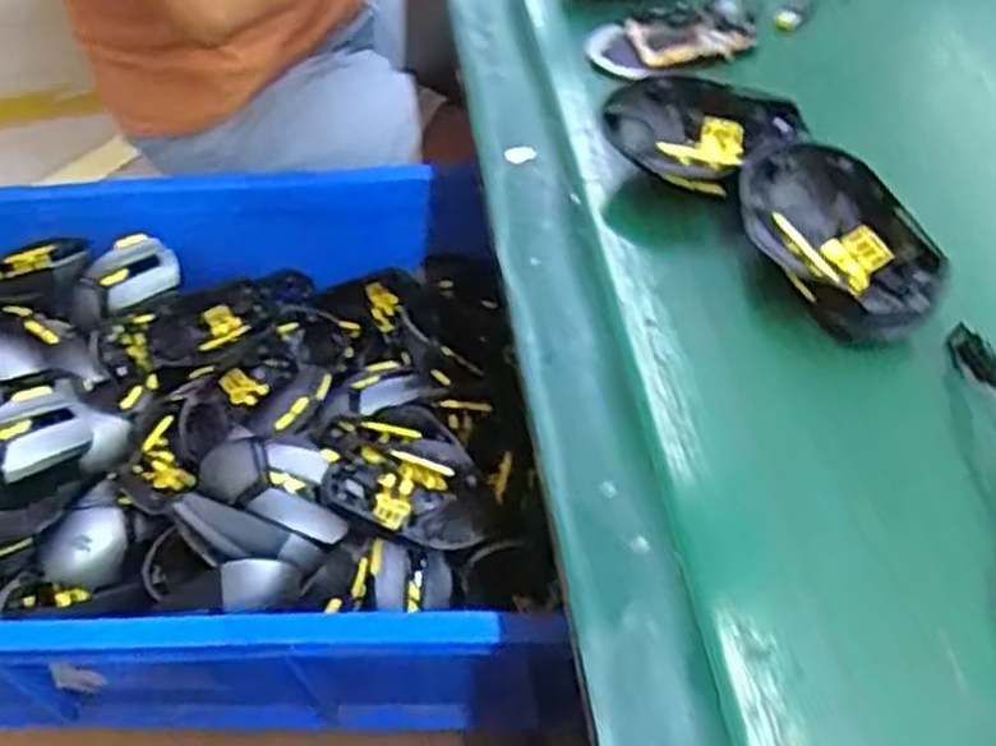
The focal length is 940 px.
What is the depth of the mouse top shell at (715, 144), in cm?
54.9
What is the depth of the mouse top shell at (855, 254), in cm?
49.1
